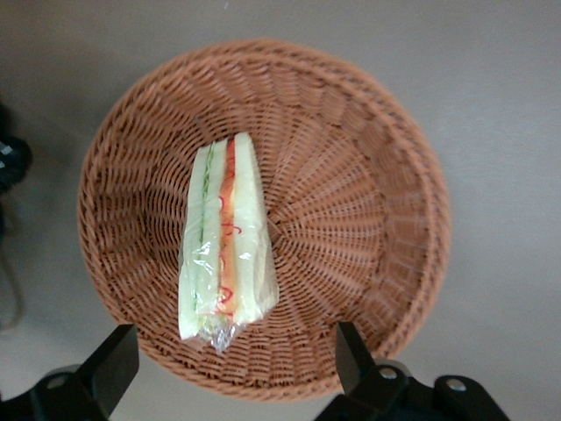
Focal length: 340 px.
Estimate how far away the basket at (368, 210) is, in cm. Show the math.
True span ≈ 28.8 cm
Edges: (108, 310), (418, 129)
Span in the image = √((418 - 108)² + (310 - 129)²) = 359 px
Distance from the camera = focal length × true span / span in the image = 340 × 28.8 / 359 = 27.3 cm
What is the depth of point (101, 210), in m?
0.28
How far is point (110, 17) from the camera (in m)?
0.29
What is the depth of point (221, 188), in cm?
24.2
